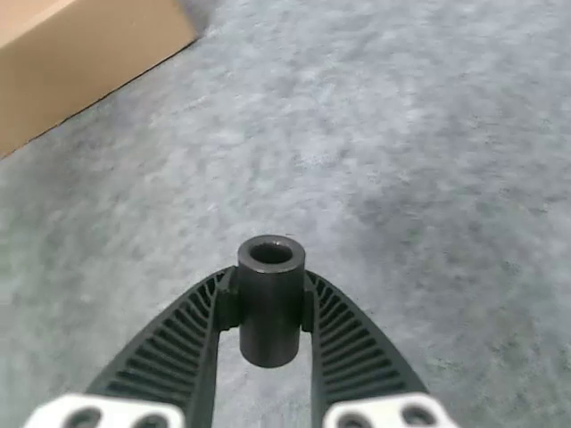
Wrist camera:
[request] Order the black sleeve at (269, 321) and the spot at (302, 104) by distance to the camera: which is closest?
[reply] the black sleeve at (269, 321)
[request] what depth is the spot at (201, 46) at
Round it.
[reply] about 28 cm
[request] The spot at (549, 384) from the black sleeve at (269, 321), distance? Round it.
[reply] about 14 cm
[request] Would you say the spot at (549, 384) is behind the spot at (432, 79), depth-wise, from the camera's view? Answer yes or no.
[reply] no
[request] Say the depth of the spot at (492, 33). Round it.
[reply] about 23 cm
